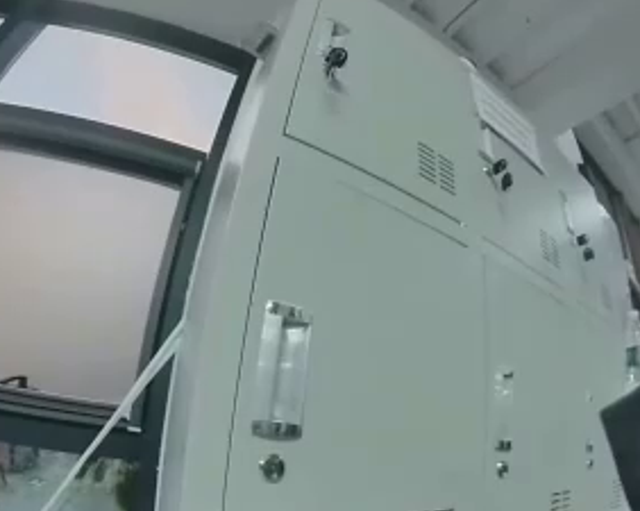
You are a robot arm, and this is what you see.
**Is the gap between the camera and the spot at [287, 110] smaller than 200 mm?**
No.

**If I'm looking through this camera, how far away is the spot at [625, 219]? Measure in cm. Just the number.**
412.2

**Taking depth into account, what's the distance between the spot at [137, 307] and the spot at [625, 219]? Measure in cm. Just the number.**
592.6

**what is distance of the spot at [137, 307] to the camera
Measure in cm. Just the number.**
101.8

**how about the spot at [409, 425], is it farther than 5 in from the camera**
Yes.

